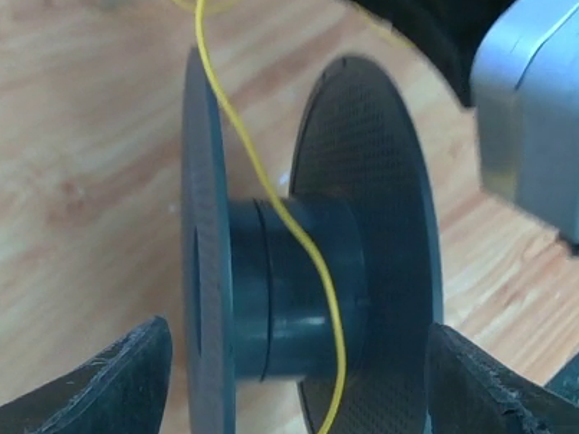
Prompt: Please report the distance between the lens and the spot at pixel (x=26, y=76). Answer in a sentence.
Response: In this image, the depth of the spot at pixel (x=26, y=76) is roughly 0.359 m.

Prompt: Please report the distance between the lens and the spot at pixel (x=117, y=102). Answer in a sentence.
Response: In this image, the depth of the spot at pixel (x=117, y=102) is roughly 0.368 m.

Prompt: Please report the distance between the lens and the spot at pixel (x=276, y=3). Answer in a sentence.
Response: In this image, the depth of the spot at pixel (x=276, y=3) is roughly 0.400 m.

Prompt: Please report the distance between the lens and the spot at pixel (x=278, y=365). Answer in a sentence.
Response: In this image, the depth of the spot at pixel (x=278, y=365) is roughly 0.233 m.

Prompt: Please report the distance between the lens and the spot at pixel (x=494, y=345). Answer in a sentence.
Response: In this image, the depth of the spot at pixel (x=494, y=345) is roughly 0.397 m.

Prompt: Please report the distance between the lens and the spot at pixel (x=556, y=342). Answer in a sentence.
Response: In this image, the depth of the spot at pixel (x=556, y=342) is roughly 0.408 m.

